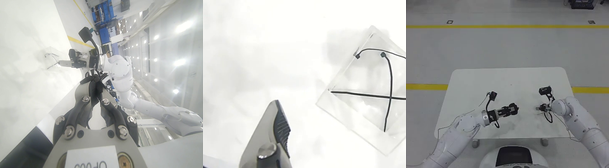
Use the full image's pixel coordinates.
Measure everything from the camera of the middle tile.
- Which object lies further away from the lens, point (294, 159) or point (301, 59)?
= point (294, 159)
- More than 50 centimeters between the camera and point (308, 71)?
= no
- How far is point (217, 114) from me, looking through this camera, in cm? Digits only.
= 29.0
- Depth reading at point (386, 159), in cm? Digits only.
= 20.0
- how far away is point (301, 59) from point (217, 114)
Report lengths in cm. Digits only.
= 15.2
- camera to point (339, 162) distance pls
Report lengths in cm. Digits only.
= 23.0
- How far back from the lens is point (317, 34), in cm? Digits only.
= 20.1
